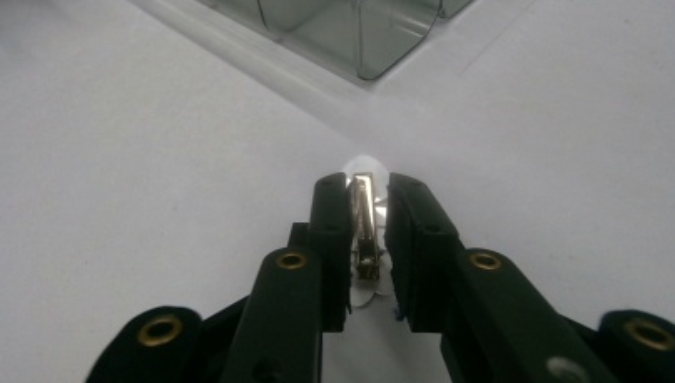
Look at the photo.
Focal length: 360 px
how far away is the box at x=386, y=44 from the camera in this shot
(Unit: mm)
154 mm
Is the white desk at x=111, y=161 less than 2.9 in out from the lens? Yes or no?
no
